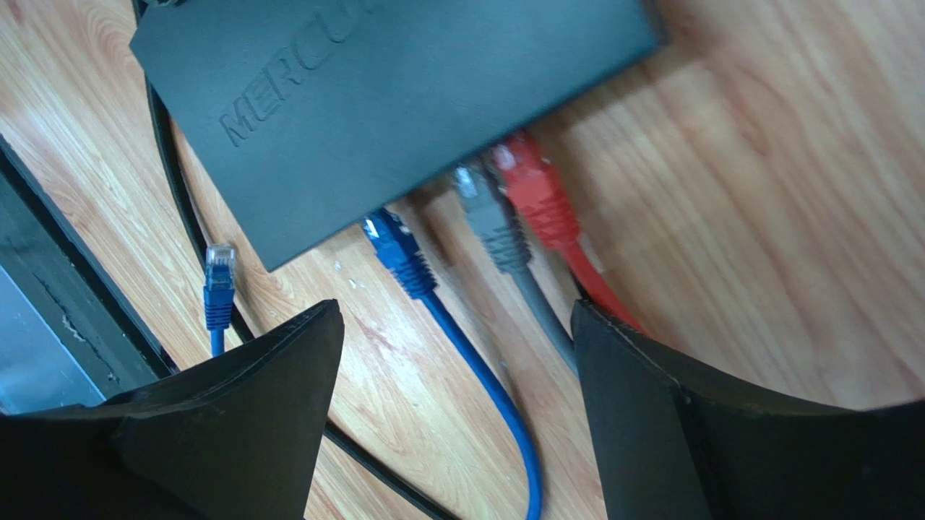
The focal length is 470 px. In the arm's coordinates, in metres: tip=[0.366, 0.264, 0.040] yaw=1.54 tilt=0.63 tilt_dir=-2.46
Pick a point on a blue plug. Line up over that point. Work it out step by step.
Blue plug: pixel (398, 249)
Where the gripper would land: (483, 282)
Offset right in the image ~ -0.023 m
Offset up in the image ~ 0.015 m
Image right, in the arm's axes = (cos(yaw), sin(yaw)) = (cos(1.54), sin(1.54)) = (0.031, 1.000)
Image up, in the arm's axes = (-sin(yaw), cos(yaw)) = (-1.000, 0.031)
Move = offset right * image right + offset up * image up = -0.023 * (0.031, 1.000) + 0.015 * (-1.000, 0.031) = (-0.016, -0.023) m
New position = tip + move = (0.366, 0.264) + (-0.016, -0.023) = (0.350, 0.241) m
Distance to move = sqrt((-0.016)**2 + (-0.023)**2) = 0.028 m
Lined up already (within 0.02 m)? 0.028 >= 0.02, so no
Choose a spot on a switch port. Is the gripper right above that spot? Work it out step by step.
Switch port: pixel (380, 209)
Where the gripper would land: (483, 282)
Offset right in the image ~ -0.030 m
Offset up in the image ~ 0.029 m
Image right, in the arm's axes = (cos(yaw), sin(yaw)) = (cos(1.54), sin(1.54)) = (0.031, 1.000)
Image up, in the arm's axes = (-sin(yaw), cos(yaw)) = (-1.000, 0.031)
Move = offset right * image right + offset up * image up = -0.030 * (0.031, 1.000) + 0.029 * (-1.000, 0.031) = (-0.030, -0.029) m
New position = tip + move = (0.366, 0.264) + (-0.030, -0.029) = (0.336, 0.235) m
Distance to move = sqrt((-0.030)**2 + (-0.029)**2) = 0.042 m
Lined up (within 0.02 m)? 0.042 >= 0.02, so no
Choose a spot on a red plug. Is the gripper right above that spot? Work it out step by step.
Red plug: pixel (535, 195)
Where the gripper would land: (483, 282)
Offset right in the image ~ 0.025 m
Offset up in the image ~ 0.042 m
Image right, in the arm's axes = (cos(yaw), sin(yaw)) = (cos(1.54), sin(1.54)) = (0.031, 1.000)
Image up, in the arm's axes = (-sin(yaw), cos(yaw)) = (-1.000, 0.031)
Move = offset right * image right + offset up * image up = 0.025 * (0.031, 1.000) + 0.042 * (-1.000, 0.031) = (-0.041, 0.026) m
New position = tip + move = (0.366, 0.264) + (-0.041, 0.026) = (0.325, 0.290) m
Distance to move = sqrt((-0.041)**2 + 0.026**2) = 0.049 m
Lined up (within 0.02 m)? 0.049 >= 0.02, so no
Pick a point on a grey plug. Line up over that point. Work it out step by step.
Grey plug: pixel (487, 217)
Where the gripper would land: (483, 282)
Offset right in the image ~ 0.009 m
Offset up in the image ~ 0.031 m
Image right, in the arm's axes = (cos(yaw), sin(yaw)) = (cos(1.54), sin(1.54)) = (0.031, 1.000)
Image up, in the arm's axes = (-sin(yaw), cos(yaw)) = (-1.000, 0.031)
Move = offset right * image right + offset up * image up = 0.009 * (0.031, 1.000) + 0.031 * (-1.000, 0.031) = (-0.031, 0.010) m
New position = tip + move = (0.366, 0.264) + (-0.031, 0.010) = (0.335, 0.274) m
Distance to move = sqrt((-0.031)**2 + 0.010**2) = 0.033 m
Lined up already (within 0.02 m)? 0.033 >= 0.02, so no
